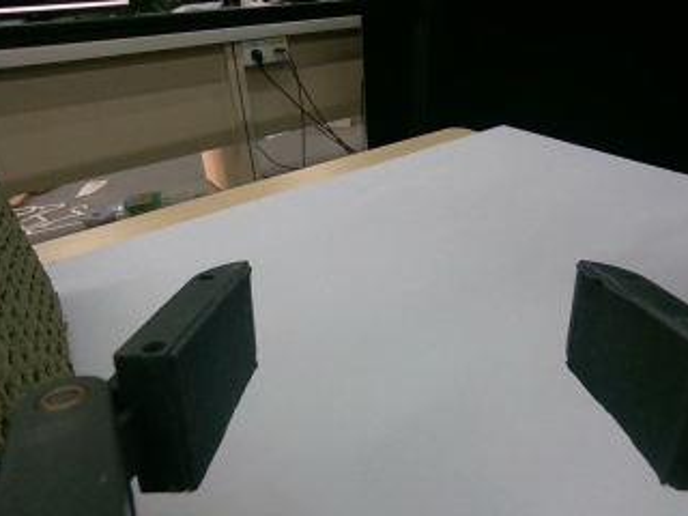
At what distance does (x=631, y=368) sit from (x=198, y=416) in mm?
74

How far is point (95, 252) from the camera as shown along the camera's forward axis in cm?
43.2

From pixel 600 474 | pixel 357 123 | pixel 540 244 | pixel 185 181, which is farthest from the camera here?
pixel 185 181

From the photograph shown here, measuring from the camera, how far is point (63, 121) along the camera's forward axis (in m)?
1.395

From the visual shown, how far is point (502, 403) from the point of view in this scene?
0.257m

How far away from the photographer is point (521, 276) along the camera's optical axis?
1.169ft

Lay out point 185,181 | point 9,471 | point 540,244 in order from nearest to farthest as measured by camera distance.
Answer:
point 9,471, point 540,244, point 185,181

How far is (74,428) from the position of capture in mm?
58

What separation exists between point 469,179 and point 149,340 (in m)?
0.492

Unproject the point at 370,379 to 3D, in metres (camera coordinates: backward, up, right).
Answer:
(-0.280, -0.073, 0.017)

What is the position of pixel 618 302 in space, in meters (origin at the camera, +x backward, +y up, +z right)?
(-0.082, -0.008, 0.050)

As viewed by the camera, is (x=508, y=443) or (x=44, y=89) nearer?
(x=508, y=443)

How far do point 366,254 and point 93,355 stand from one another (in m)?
0.213

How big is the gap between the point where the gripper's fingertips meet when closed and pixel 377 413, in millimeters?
166

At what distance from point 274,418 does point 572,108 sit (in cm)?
104.9

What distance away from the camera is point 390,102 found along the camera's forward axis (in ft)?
4.902

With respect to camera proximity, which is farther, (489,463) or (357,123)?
(357,123)

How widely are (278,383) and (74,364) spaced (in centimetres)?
13.7

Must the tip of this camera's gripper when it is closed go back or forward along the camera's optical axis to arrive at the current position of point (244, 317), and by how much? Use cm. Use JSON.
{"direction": "back", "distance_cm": 1.9}

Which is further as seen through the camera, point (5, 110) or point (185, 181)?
point (185, 181)

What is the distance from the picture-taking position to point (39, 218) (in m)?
2.010

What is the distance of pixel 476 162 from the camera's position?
560mm

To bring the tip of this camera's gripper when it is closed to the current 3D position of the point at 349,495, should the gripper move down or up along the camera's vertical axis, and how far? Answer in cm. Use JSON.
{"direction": "down", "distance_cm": 10.5}

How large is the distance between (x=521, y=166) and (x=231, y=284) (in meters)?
0.523

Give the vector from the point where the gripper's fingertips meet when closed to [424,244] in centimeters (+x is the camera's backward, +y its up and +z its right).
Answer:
(-29.6, 2.0, 5.4)

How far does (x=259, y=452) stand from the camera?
24.4 cm

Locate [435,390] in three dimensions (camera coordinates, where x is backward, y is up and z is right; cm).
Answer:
(-26.9, -7.7, 5.4)
